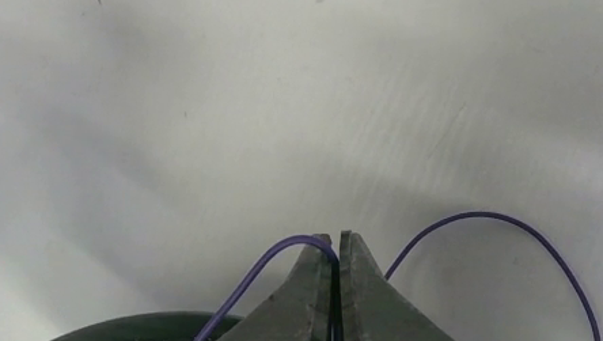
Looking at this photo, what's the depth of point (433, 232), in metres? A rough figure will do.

Roughly 0.21 m.

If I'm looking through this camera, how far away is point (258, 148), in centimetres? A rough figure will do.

Roughly 25 cm.

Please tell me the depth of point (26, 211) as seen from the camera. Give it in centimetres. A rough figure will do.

Roughly 34 cm.

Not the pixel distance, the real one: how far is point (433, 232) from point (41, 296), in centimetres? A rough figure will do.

Roughly 23 cm.

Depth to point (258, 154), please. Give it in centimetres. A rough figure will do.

Roughly 25 cm.

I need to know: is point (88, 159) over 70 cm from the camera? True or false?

False.

